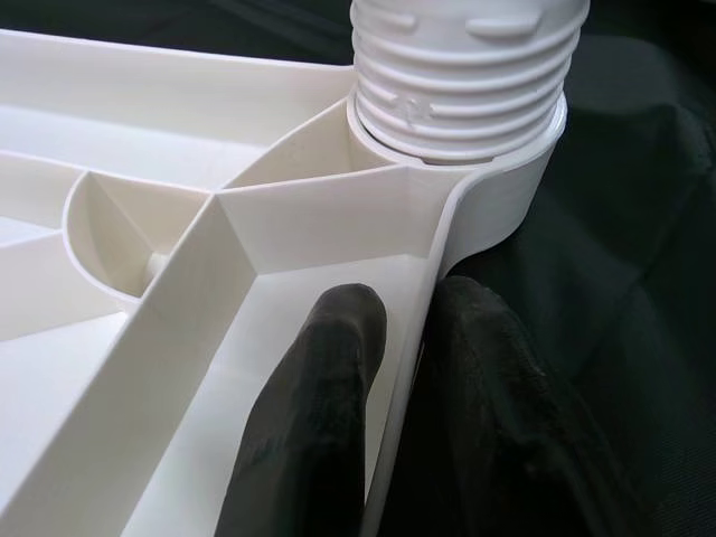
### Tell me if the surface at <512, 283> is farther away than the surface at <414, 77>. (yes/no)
Yes

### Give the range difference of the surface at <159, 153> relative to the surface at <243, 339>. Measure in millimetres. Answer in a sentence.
That's about 66 millimetres.

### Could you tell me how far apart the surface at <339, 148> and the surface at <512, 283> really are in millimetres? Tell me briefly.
69 millimetres

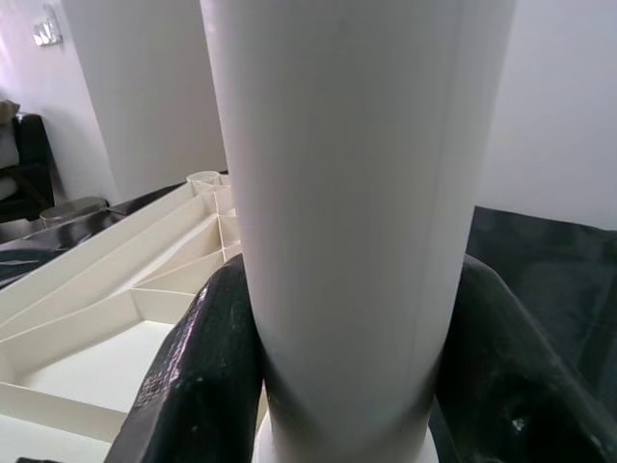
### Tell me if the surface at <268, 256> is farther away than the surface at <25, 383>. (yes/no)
No

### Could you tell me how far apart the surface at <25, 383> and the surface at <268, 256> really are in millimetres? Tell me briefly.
312 millimetres

